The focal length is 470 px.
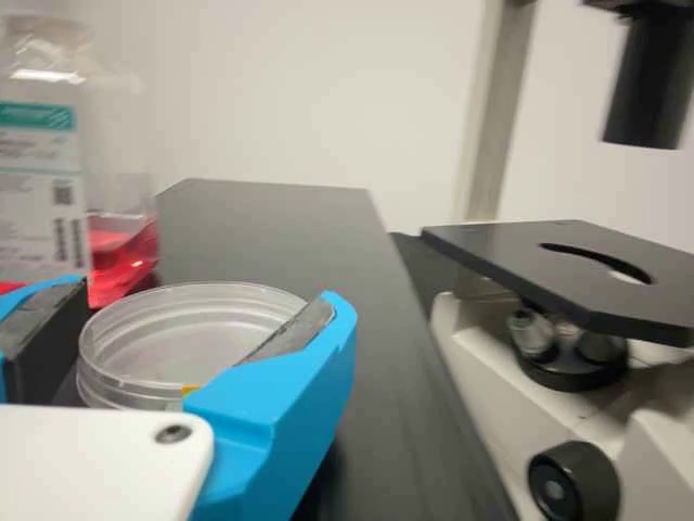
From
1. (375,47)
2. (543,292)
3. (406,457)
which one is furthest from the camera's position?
(375,47)

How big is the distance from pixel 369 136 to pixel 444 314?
2.428ft

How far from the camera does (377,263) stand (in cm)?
36.4

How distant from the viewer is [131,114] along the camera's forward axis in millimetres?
264

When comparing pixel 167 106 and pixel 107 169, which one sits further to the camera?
pixel 167 106

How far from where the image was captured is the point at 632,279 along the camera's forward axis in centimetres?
32.6

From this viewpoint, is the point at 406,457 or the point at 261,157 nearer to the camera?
the point at 406,457

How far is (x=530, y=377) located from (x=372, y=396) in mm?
187

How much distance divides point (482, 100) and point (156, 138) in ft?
2.853

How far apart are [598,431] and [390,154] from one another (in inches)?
34.34

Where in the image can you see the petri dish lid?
(190, 338)

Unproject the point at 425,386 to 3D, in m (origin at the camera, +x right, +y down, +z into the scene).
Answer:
(0.034, 0.056, 0.208)

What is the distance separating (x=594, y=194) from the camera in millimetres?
1079

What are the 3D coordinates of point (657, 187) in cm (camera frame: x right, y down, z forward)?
(69.4, -16.2, 107.1)

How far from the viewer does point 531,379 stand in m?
0.339

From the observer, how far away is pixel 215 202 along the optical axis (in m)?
0.526

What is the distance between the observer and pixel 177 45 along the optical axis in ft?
3.293

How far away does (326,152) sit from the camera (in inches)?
42.66
